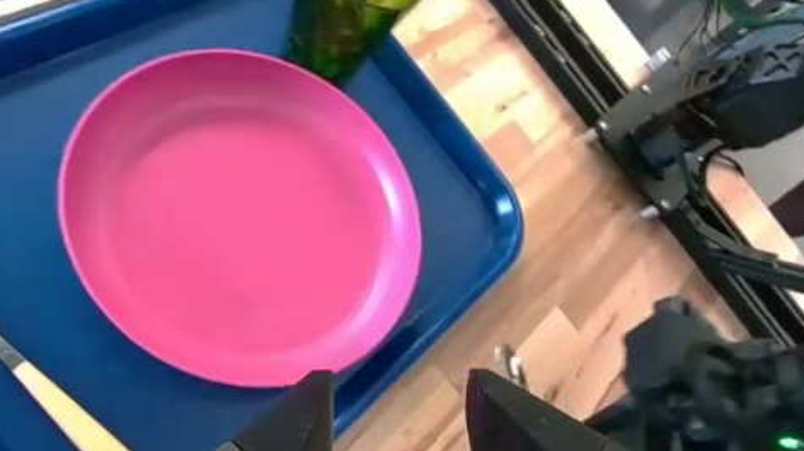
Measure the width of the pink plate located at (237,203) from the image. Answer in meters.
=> About 0.252m.
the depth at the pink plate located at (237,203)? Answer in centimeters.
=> The depth is 41.0cm.
